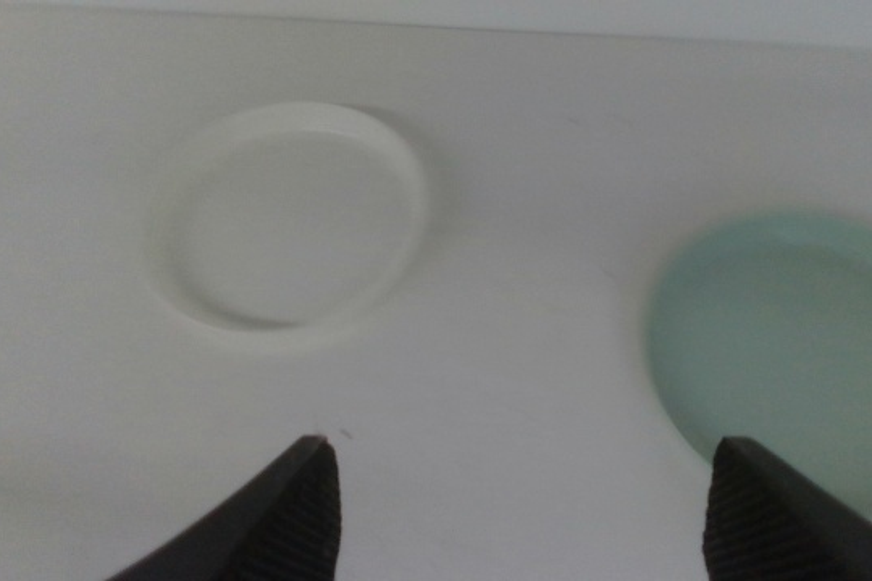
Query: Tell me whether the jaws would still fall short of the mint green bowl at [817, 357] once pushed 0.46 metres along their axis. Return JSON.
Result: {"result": false}
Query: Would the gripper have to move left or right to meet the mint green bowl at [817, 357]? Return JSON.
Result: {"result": "right"}
